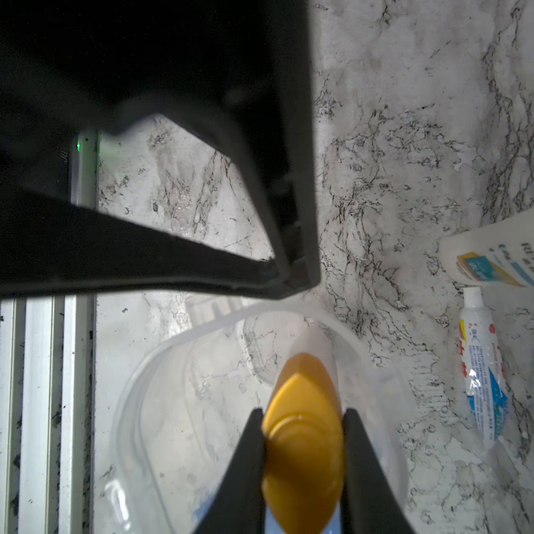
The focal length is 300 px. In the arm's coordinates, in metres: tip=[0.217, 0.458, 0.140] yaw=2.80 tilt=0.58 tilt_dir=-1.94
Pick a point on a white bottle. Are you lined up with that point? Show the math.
White bottle: at (301, 444)
Spot straight below the gripper: (306, 429)
Error right in the picture ≈ -0.001 m
Error up in the picture ≈ 0.004 m
Picture right, in the arm's axes = (cos(yaw), sin(yaw)) = (cos(2.80), sin(2.80)) = (-0.942, 0.335)
Picture up, in the arm's axes = (-sin(yaw), cos(yaw)) = (-0.335, -0.942)
Move = error right · picture right + error up · picture up = -0.001 · (-0.942, 0.335) + 0.004 · (-0.335, -0.942) = (0.000, -0.004) m
New position = tip + move = (0.217, 0.458) + (0.000, -0.004) = (0.217, 0.454) m
Length of the move = √(0.000² + (-0.004)²) = 0.004 m
Lined up (within 0.02 m)? 0.004 < 0.02, so yes
